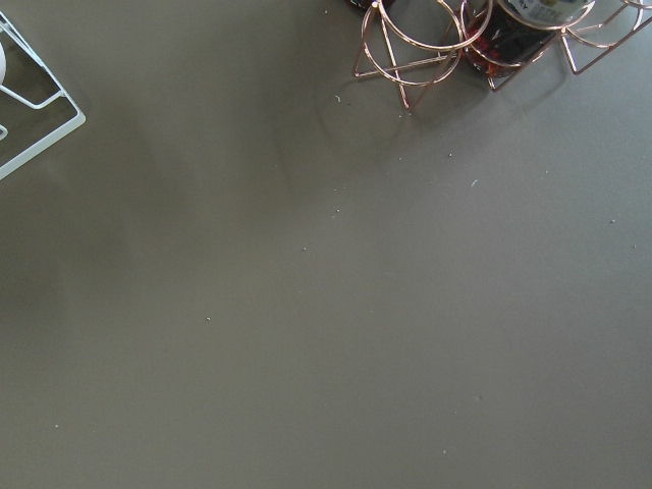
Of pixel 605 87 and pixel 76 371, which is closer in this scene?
pixel 76 371

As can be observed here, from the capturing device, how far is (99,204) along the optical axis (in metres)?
0.410

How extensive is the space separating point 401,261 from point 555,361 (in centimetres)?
17.1

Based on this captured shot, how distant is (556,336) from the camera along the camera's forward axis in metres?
0.442

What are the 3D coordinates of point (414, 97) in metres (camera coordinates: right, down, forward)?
(0.083, -0.142, 0.450)

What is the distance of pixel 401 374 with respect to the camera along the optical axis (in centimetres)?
42.2

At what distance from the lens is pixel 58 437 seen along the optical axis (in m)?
0.387

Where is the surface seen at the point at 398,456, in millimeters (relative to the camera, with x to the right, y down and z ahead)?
(63, 183, 414)

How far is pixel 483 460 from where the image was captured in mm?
422

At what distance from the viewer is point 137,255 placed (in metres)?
0.409

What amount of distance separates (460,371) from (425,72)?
0.282 m

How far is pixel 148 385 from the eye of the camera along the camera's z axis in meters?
0.399

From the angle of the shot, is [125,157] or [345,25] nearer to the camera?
[125,157]

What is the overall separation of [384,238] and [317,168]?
0.292 ft

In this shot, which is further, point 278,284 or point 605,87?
point 605,87

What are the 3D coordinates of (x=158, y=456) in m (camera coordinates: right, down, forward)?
(-0.140, 0.175, 0.394)

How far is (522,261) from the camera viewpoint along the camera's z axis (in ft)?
1.461

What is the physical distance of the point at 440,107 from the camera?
0.452 metres

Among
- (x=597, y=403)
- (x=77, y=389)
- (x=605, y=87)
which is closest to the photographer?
(x=77, y=389)

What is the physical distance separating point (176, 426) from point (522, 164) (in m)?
0.393

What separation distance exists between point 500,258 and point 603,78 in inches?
8.48

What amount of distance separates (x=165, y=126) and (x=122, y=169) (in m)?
0.053

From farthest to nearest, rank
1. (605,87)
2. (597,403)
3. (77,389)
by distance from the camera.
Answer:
(605,87) > (597,403) > (77,389)
